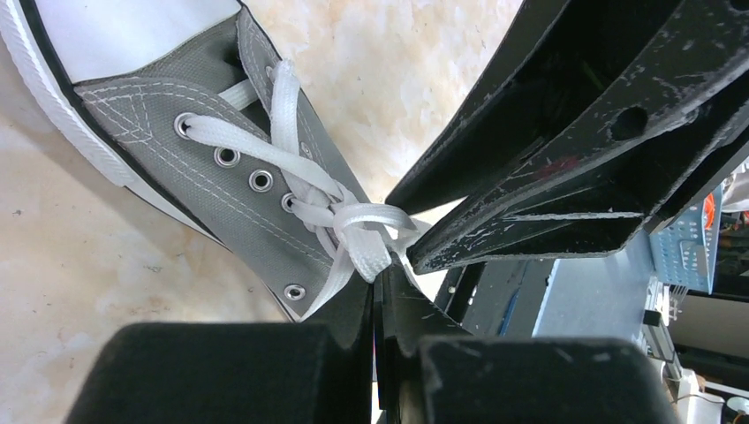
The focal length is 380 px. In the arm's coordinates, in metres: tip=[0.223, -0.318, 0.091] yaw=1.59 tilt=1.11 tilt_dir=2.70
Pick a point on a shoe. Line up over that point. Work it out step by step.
Shoe: at (162, 83)
Going straight down, the gripper lands at: (380, 261)
Error right in the picture ≈ -0.073 m
Error up in the picture ≈ 0.059 m
Picture right, in the arm's axes = (cos(yaw), sin(yaw)) = (cos(1.59), sin(1.59)) = (-0.019, 1.000)
Picture up, in the arm's axes = (-sin(yaw), cos(yaw)) = (-1.000, -0.019)
Move = error right · picture right + error up · picture up = -0.073 · (-0.019, 1.000) + 0.059 · (-1.000, -0.019) = (-0.058, -0.074) m
Goal = tip + move = (0.223, -0.318) + (-0.058, -0.074) = (0.165, -0.392) m
Distance to move = √((-0.058)² + (-0.074)²) = 0.094 m
Lined up already (within 0.02 m)? 0.094 ≥ 0.02, so no
